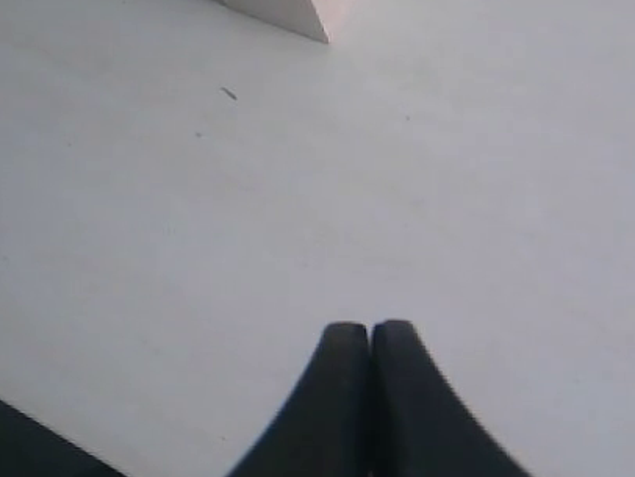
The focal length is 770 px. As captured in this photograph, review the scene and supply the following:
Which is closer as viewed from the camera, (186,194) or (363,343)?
(363,343)

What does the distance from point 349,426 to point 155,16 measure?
0.472m

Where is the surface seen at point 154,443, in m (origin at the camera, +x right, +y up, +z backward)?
(-0.086, -0.107, -0.429)

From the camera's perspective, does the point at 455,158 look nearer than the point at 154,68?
Yes

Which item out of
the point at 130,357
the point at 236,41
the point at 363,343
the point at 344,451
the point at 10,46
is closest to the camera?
the point at 344,451

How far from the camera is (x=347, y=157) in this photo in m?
0.449

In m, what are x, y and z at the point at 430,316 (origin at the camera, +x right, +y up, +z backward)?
(0.060, -0.041, -0.410)

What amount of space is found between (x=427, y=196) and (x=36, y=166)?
25.1 cm

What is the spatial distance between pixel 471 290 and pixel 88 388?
0.218 meters

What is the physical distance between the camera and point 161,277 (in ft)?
1.496

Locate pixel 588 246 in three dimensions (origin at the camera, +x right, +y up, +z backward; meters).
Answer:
(0.142, -0.004, -0.399)

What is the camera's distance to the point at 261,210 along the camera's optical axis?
45.3cm

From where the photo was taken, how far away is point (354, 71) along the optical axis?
0.465 metres

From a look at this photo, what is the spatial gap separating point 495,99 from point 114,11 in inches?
10.48

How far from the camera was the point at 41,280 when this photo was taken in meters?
0.475

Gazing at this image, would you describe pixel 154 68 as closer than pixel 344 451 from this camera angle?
No

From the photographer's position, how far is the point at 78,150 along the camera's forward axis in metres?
0.496

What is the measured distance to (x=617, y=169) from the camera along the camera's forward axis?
1.334 ft

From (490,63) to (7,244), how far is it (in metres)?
0.313

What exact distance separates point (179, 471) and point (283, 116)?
0.676 ft

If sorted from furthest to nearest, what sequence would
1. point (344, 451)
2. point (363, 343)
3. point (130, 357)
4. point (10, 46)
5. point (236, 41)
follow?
point (10, 46) → point (236, 41) → point (130, 357) → point (363, 343) → point (344, 451)

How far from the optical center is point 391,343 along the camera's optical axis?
0.107 m

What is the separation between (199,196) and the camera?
466 mm
